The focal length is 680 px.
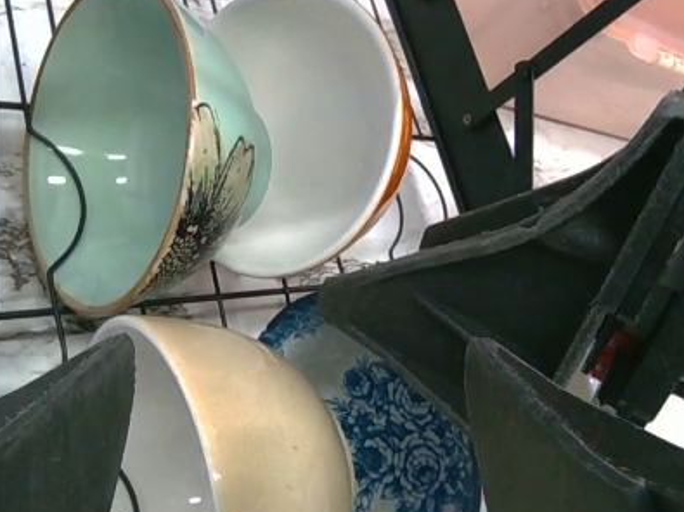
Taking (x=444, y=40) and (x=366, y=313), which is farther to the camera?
(x=444, y=40)

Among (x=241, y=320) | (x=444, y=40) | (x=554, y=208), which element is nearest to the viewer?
(x=554, y=208)

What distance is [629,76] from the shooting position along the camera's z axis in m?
0.491

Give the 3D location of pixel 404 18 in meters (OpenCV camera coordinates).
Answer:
(0.041, -0.156, 0.447)

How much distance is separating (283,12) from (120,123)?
0.079 metres

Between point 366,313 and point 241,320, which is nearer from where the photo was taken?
point 366,313

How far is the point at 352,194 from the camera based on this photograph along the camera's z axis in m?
0.261

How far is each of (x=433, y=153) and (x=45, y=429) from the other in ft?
1.269

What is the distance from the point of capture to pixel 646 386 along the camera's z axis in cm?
17.9

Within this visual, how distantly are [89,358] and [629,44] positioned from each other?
41.7cm

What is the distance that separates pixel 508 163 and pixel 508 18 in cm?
15.6

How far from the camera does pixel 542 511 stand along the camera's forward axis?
0.318ft

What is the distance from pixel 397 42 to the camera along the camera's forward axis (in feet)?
1.563

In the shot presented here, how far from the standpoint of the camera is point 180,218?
0.204 metres

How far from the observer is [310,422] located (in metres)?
0.196

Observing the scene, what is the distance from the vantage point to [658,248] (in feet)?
0.494

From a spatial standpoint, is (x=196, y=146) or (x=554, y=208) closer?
(x=554, y=208)

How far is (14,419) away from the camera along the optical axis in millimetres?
96

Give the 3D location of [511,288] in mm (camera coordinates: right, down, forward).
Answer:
(45, 9, 181)

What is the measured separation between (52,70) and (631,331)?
23.2cm

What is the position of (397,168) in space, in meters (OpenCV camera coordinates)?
(0.020, -0.032, 0.248)

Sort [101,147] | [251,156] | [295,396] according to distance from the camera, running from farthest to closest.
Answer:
[101,147] → [251,156] → [295,396]
